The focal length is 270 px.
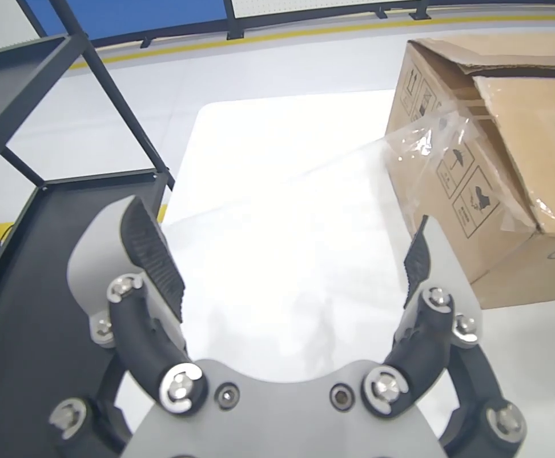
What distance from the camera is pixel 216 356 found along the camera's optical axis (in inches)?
11.10

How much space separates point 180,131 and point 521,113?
4.979 ft

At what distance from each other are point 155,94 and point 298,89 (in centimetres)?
91.6

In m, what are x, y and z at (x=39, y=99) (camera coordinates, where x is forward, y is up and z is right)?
(0.355, 0.179, -0.333)

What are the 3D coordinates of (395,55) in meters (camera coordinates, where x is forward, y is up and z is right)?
(1.604, 1.104, 0.752)

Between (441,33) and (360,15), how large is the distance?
635mm

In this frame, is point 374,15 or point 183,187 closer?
point 183,187

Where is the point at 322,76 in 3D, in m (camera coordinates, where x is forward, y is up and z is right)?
(1.563, 0.922, 0.272)

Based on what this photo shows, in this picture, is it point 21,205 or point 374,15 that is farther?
point 374,15

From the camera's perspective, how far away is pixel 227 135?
0.454 meters

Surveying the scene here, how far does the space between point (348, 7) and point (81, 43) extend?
7.063ft

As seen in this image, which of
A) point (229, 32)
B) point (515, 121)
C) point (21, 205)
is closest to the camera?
point (515, 121)

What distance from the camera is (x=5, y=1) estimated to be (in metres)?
1.574

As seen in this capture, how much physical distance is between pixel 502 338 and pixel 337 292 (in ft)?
0.540

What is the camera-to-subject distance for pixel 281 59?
5.621 feet

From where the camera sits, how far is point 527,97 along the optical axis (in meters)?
0.169

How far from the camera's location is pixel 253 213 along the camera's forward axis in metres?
0.366

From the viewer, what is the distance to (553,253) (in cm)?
15.8

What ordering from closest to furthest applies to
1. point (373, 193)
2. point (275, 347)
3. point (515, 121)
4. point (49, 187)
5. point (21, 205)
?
point (515, 121)
point (275, 347)
point (373, 193)
point (49, 187)
point (21, 205)

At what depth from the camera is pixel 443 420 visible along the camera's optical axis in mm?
233

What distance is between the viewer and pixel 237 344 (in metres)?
0.286

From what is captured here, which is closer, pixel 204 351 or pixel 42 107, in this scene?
pixel 204 351

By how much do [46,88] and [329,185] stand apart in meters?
0.430
